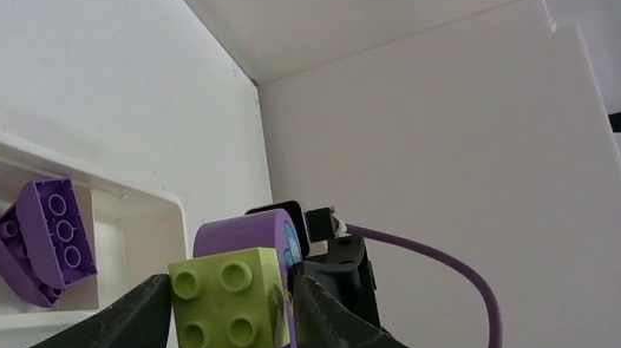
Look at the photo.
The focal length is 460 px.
How far would the fingers have to move in a straight line to touch the purple brick near (53, 230) (cm)? Round it. Leave out the unit.
16
what depth is the yellow-green lego near (228, 309) at
I need it in cm. Round it. Leave out the unit.
14
